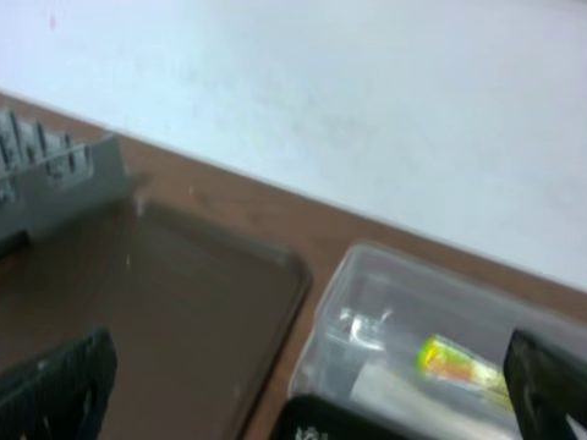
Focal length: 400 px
distant one of the point at (467, 127), the point at (118, 308) ... point at (467, 127)
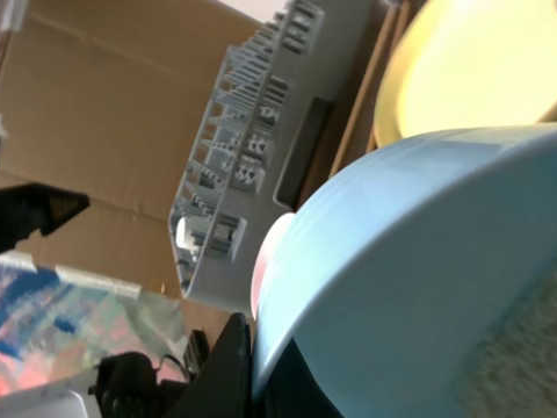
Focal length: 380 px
distant one of the point at (378, 383), the point at (312, 142) ... point at (312, 142)
